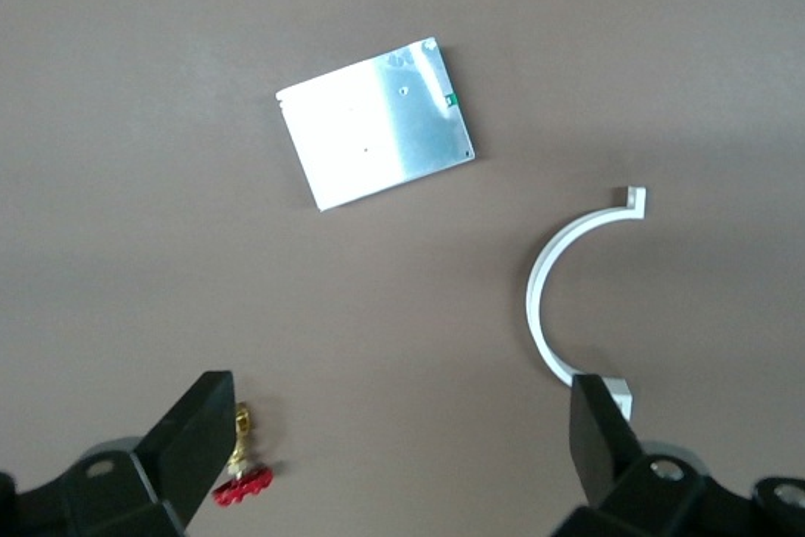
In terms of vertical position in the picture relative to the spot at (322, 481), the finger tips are further up.
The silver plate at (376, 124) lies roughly 30.3 centimetres from the fingertips.
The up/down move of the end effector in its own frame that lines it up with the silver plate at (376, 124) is 8.7 centimetres up.
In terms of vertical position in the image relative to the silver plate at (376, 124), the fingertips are further down.
